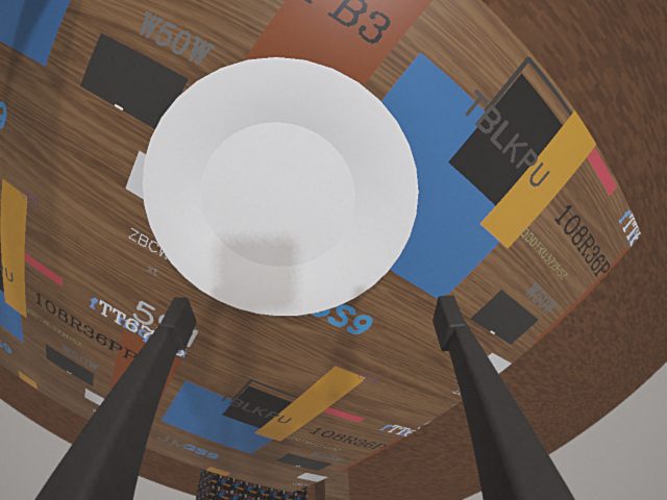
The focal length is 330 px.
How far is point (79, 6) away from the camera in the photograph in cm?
14.2

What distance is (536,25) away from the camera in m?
0.850

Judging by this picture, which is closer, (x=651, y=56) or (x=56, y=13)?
(x=56, y=13)

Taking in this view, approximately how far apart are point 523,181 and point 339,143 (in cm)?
15.1

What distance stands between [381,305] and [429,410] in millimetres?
214

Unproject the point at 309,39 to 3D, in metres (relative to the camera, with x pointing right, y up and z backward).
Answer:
(-0.015, 0.131, -0.177)

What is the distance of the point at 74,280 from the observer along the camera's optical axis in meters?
0.265

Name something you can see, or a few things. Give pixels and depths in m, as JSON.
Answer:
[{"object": "plate", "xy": [279, 186], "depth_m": 0.224}]

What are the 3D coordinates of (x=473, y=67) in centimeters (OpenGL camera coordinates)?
(9.5, 12.3, -18.6)

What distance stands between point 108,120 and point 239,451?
49.2 cm

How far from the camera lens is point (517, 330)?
320mm

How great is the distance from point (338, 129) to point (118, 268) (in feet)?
0.751

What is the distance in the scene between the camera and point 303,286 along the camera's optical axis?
0.262 m

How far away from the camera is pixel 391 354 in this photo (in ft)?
1.068

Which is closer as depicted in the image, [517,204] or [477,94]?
[477,94]

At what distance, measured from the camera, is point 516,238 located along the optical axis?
0.845 ft

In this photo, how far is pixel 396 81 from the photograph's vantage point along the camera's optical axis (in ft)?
0.631

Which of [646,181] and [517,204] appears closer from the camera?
[517,204]
